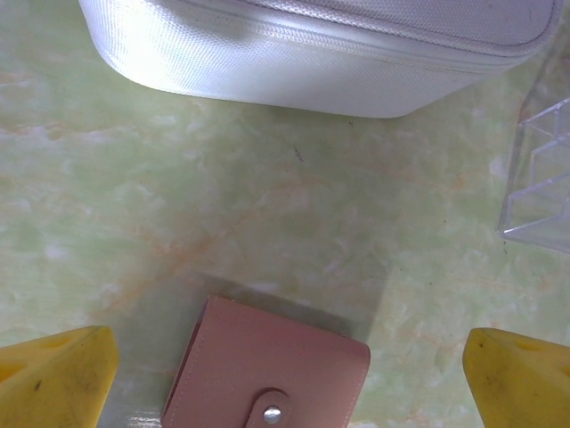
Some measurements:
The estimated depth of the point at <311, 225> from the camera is 23 cm.
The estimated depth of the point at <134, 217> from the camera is 19 cm.
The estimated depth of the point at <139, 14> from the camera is 13 cm.
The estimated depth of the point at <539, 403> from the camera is 7 cm.
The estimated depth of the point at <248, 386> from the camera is 19 cm.
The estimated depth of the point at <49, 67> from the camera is 18 cm.
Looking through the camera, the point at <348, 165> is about 24 cm away.
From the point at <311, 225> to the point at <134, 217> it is 11 cm.
